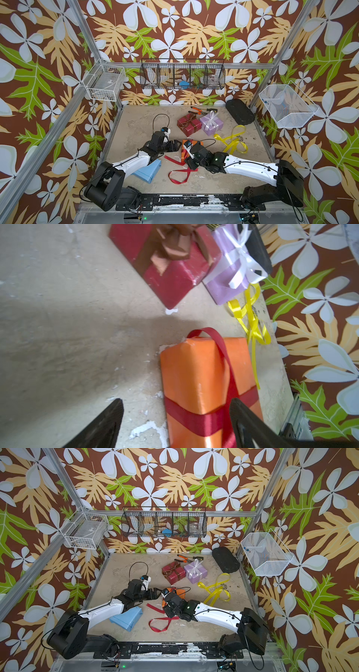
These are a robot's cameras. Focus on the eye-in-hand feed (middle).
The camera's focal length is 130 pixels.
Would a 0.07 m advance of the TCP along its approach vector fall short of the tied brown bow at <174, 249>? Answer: yes
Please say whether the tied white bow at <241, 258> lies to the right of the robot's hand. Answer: yes
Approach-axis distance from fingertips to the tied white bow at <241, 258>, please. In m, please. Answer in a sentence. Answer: The fingertips would draw even with the tied white bow at <241, 258> after a forward move of 0.246 m.
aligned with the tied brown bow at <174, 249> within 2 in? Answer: no
